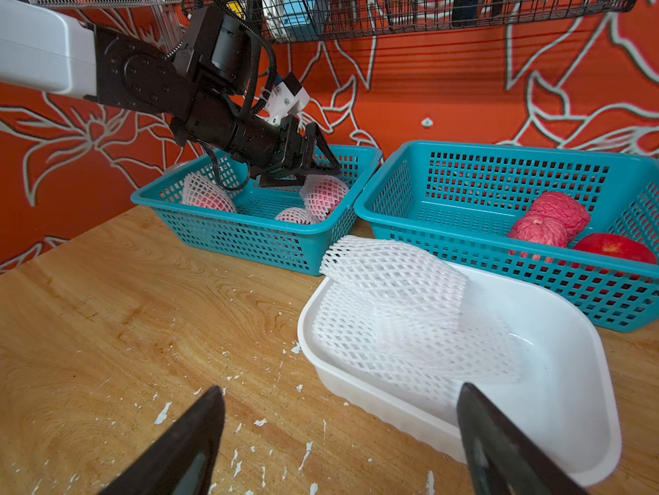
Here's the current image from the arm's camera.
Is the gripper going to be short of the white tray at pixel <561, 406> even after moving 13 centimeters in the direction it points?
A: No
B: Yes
A
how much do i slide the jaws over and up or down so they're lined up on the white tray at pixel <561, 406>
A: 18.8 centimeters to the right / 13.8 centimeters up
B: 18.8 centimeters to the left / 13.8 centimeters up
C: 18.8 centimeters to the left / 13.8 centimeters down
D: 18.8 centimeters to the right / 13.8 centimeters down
D
